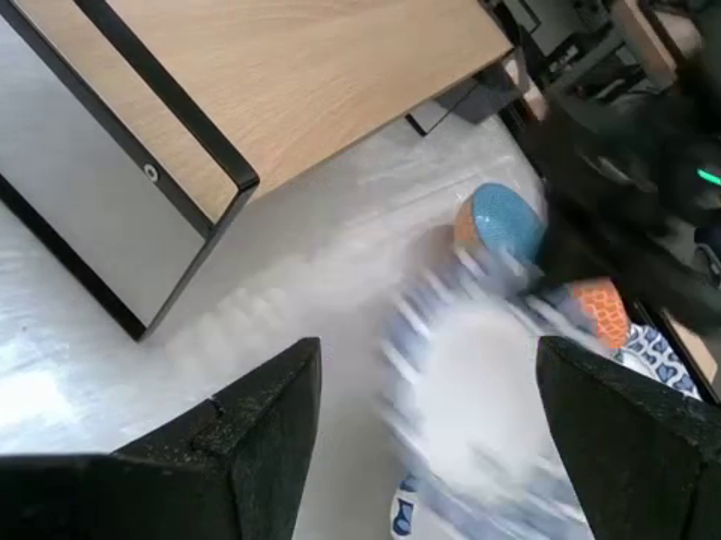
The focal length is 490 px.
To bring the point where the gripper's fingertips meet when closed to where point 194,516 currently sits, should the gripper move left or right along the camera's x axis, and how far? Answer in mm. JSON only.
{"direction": "left", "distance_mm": 33}

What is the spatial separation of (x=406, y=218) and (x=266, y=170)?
0.288 m

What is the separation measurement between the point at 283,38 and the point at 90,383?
229mm

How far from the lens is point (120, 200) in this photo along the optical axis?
34.1 cm

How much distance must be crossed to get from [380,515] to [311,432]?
0.294 metres

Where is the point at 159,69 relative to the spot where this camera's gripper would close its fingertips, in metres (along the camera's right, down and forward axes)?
(-0.091, -0.096, 0.079)

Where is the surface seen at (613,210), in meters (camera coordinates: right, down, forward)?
(0.141, -0.033, 0.264)

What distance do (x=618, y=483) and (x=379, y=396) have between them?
0.328 m

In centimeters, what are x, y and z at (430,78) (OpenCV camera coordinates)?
(5.3, -14.3, 36.3)

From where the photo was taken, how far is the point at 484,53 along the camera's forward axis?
0.437 meters

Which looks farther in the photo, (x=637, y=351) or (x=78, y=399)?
(x=637, y=351)

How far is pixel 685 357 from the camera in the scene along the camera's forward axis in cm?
73.7

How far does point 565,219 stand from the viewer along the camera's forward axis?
0.946 ft

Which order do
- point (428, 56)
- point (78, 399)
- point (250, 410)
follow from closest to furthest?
1. point (250, 410)
2. point (78, 399)
3. point (428, 56)

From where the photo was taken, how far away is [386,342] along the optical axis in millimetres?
422

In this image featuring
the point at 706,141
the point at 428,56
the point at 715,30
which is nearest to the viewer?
the point at 715,30

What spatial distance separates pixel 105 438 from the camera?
27.9 cm

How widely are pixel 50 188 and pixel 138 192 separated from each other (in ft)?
0.172

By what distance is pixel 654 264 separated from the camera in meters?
0.235

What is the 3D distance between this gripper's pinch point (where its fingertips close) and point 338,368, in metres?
0.283

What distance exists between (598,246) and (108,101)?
0.840ft

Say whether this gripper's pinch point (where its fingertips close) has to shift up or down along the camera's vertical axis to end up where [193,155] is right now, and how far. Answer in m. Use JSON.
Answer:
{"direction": "up", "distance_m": 0.068}

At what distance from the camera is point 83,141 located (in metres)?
0.346

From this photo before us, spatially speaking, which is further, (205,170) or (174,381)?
(174,381)

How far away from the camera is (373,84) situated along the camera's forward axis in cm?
31.6

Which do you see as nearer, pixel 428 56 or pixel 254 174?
pixel 254 174

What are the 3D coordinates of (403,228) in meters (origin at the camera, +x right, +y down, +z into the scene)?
(0.045, -0.042, 0.499)
